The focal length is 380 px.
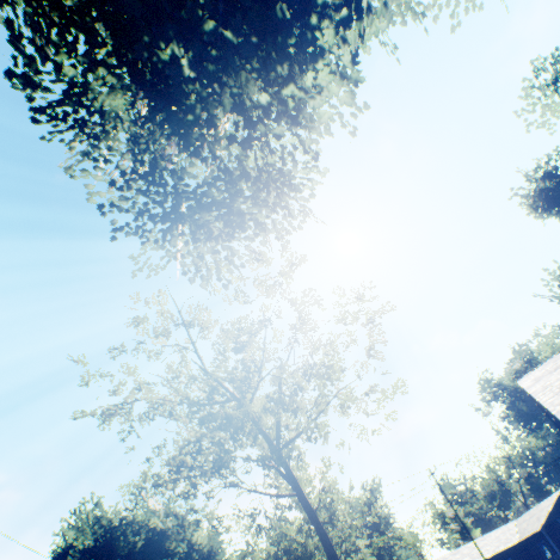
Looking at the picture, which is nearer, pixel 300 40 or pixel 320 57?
pixel 320 57

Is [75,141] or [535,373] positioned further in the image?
[75,141]

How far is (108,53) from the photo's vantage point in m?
16.2

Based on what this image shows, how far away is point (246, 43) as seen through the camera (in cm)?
1257

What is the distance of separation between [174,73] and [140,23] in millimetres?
3526

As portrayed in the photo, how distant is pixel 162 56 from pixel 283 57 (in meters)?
3.76

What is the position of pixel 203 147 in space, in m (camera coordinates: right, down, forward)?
(-3.62, -6.25, 19.61)

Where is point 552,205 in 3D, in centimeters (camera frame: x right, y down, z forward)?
(1718, -450, 2369)

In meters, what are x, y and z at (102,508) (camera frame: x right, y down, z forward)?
(-23.42, 30.46, 48.99)

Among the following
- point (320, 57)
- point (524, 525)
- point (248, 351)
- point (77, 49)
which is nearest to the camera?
point (320, 57)

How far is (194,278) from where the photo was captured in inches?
645

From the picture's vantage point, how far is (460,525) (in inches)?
2569

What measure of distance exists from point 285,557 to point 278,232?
46.2 m

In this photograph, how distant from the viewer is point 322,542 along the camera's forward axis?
16082 mm

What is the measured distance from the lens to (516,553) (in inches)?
1487

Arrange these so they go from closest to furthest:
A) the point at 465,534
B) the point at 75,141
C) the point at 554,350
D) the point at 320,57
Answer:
the point at 320,57, the point at 75,141, the point at 465,534, the point at 554,350

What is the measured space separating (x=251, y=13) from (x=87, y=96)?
10086mm

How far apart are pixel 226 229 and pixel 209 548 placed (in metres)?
59.8

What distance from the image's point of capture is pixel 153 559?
50.8 meters

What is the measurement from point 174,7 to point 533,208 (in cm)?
2407

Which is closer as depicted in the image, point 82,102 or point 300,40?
point 300,40

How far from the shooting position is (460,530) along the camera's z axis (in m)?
65.7

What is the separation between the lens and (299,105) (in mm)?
17492
